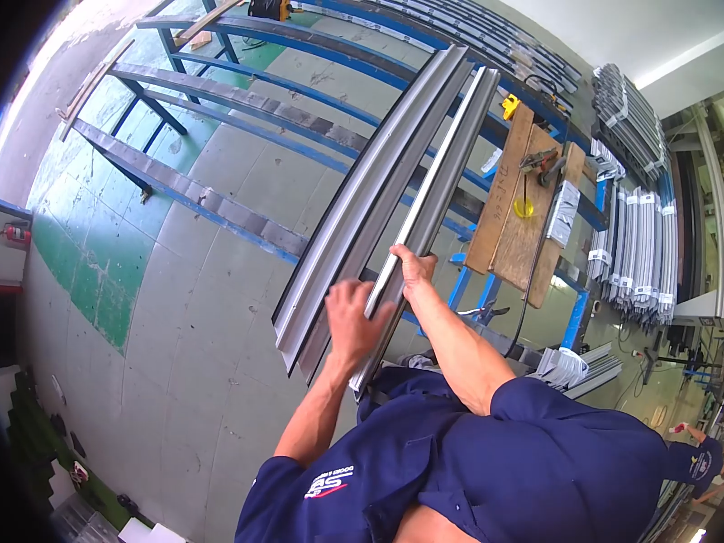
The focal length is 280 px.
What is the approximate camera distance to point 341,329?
1.613 feet

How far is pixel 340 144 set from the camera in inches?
25.58

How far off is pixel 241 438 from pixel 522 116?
1.996m

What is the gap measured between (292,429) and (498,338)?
545 mm

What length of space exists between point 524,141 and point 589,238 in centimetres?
154.1

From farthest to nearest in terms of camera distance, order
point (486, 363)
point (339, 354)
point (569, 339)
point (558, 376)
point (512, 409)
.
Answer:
point (569, 339) → point (558, 376) → point (339, 354) → point (486, 363) → point (512, 409)

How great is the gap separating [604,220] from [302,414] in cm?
110.1

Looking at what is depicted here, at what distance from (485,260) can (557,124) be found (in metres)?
0.718

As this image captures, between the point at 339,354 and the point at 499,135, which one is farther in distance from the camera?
the point at 499,135

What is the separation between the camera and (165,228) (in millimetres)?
1353

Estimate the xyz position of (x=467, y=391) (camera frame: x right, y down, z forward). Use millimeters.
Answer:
(156, 184, 373)

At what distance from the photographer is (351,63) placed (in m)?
0.697

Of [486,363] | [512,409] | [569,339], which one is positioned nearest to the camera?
[512,409]

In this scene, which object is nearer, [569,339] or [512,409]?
[512,409]

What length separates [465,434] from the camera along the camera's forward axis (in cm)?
23.7

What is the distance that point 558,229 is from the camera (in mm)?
648

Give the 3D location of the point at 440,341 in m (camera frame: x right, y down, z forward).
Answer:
(0.130, 0.120, 0.447)

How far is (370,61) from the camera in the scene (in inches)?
26.60

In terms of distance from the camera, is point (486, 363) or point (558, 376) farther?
point (558, 376)

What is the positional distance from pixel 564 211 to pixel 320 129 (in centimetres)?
73.0

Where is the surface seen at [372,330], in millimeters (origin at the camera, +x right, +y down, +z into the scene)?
(18, 107, 496)

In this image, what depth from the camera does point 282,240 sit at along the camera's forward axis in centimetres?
62.7

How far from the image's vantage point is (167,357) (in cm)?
129.8
